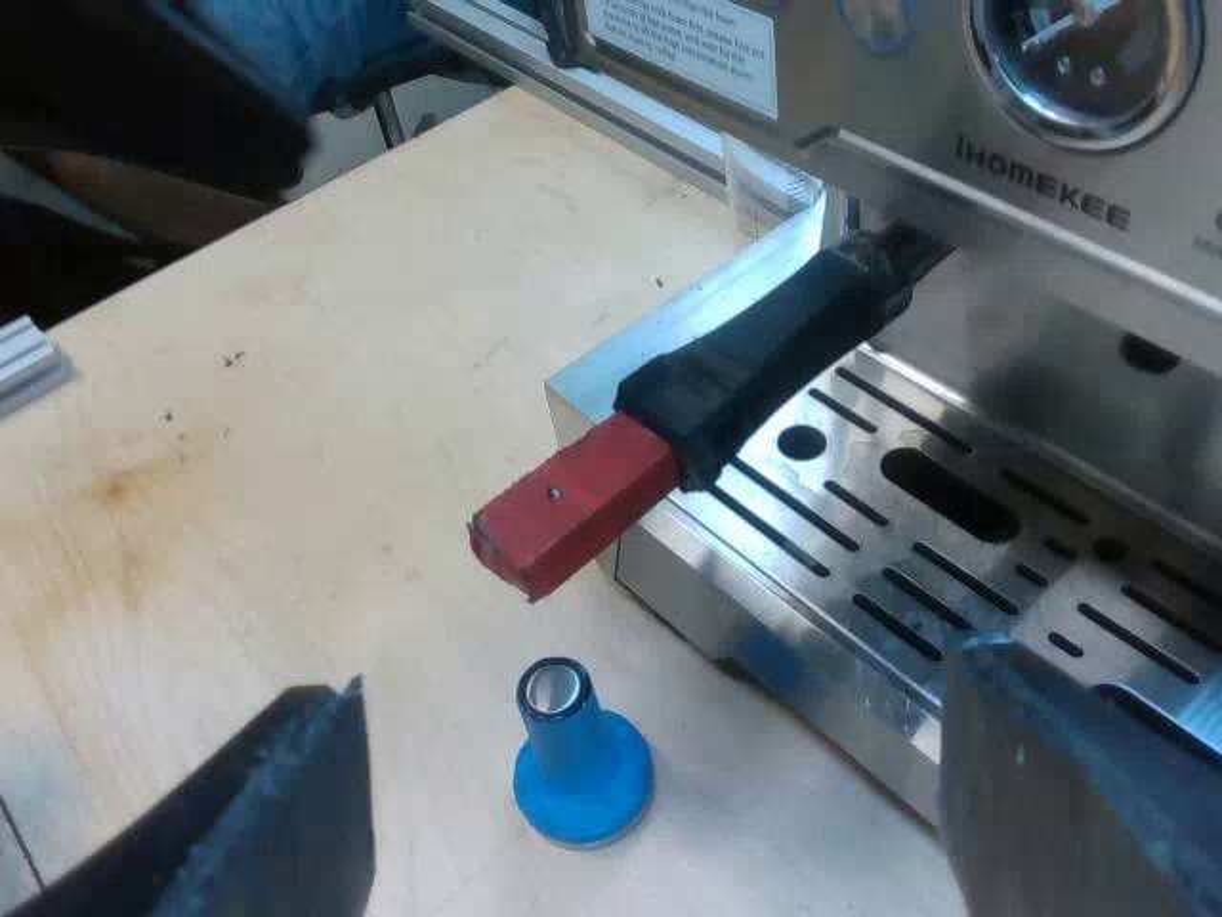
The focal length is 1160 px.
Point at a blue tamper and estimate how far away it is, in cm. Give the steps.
Location: (573, 759)
Opposite edges: (518, 752), (652, 752)
Span in pixels = 652 - 518 = 134 px
Actual span ≈ 4.9 cm
Distance = focal length * actual span / span in pixels = 1160 * 4.9 / 134 = 42.4 cm
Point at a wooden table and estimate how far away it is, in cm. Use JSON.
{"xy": [287, 440], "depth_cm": 57.0}
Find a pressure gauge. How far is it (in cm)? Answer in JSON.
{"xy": [1089, 58], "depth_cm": 20.8}
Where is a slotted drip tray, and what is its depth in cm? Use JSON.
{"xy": [917, 554], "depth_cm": 41.2}
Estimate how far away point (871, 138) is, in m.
0.256
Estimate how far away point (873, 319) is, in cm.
29.4
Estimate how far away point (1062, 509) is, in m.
0.418
